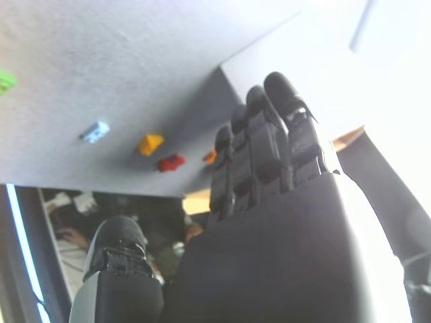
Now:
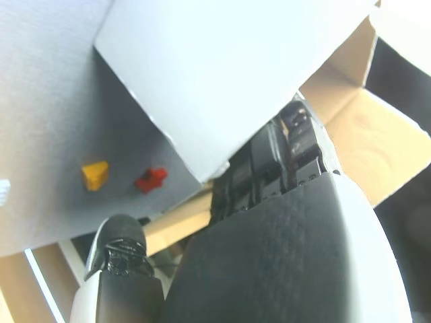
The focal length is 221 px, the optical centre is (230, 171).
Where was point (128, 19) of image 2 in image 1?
[252, 63]
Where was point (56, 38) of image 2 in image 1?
[207, 55]
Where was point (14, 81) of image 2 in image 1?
[171, 68]
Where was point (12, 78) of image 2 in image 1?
[172, 66]
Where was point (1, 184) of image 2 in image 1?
[104, 126]
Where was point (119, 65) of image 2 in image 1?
[238, 86]
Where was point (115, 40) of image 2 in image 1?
[238, 70]
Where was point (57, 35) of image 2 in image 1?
[208, 54]
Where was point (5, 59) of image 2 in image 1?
[179, 56]
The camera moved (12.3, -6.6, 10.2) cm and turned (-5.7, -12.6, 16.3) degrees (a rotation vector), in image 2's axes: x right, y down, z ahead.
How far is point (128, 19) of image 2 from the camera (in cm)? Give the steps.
In image 1: (252, 63)
Lens distortion: small
With the camera's turn undone = (252, 63) rotated by (5.7, 12.6, -16.3) degrees = (267, 21)
Parallax in x = 267 - 128 = 139 px
Pixels from centre = 267 - 230 = 37 px
Depth = (focal length * move right - pixels from centre * move ahead) / parallax = (221 * 12.3 - 37 * 10.2) / 139 = (2718.3 - 377.4) / 139 = 2340.9 / 139 = 16.8 cm
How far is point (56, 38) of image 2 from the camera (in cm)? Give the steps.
In image 1: (207, 55)
Lens distortion: small
With the camera's turn undone = (207, 55) rotated by (5.7, 12.6, -16.3) degrees = (219, 33)
Parallax in x = 219 - 56 = 163 px
Pixels from centre = 219 - 230 = -11 px
Depth = (focal length * move right - pixels from centre * move ahead) / parallax = (221 * 12.3 - (-11) * 10.2) / 163 = (2718.3 - (-112.2)) / 163 = 2830.5 / 163 = 17.4 cm
